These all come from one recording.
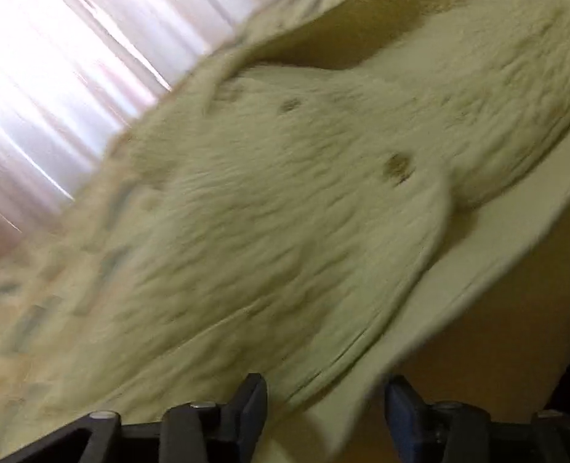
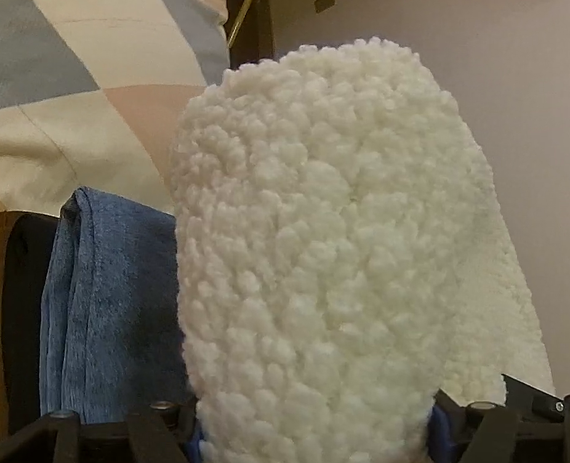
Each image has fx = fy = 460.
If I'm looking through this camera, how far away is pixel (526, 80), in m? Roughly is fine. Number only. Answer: 1.1
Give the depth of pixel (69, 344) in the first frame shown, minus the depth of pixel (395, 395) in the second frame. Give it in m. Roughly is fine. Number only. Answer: 0.4
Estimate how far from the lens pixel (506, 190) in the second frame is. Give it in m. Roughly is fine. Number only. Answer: 1.1
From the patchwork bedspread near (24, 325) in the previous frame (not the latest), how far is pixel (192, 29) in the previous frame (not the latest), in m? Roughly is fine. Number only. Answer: 1.6
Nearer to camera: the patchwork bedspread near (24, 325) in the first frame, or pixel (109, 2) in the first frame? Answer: patchwork bedspread near (24, 325) in the first frame
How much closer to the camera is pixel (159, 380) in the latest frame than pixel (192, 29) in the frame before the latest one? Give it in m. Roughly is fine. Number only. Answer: 1.8
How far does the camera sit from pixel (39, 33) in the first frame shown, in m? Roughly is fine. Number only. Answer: 1.7
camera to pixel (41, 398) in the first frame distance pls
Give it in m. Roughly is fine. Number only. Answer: 0.5
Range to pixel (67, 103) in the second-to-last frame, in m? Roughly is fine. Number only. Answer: 1.9
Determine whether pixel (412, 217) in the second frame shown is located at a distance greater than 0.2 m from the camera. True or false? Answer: false
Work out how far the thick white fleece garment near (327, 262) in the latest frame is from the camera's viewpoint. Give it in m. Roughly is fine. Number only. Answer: 0.1
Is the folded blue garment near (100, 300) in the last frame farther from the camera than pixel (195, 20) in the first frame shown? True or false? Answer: false
